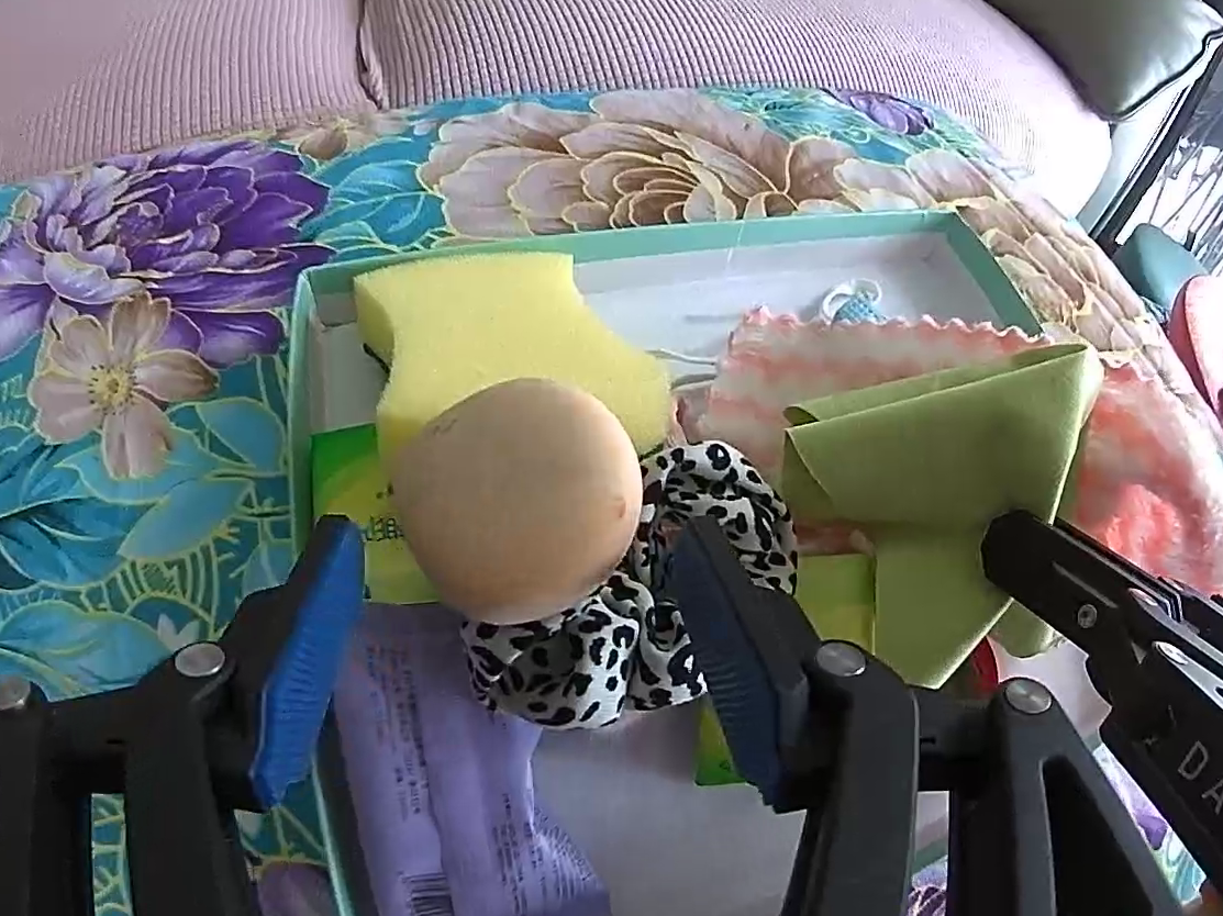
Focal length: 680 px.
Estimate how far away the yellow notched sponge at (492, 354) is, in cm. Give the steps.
Actual size ≈ 6.8 cm
Edge pixels: (381, 363), (630, 344)
Apparent size = √((630 - 381)² + (363 - 344)²) = 250 px
Depth = focal length × actual size / apparent size = 680 × 6.8 / 250 = 18.5 cm
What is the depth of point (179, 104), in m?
0.37
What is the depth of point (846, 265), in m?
0.27
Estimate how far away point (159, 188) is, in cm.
30.0
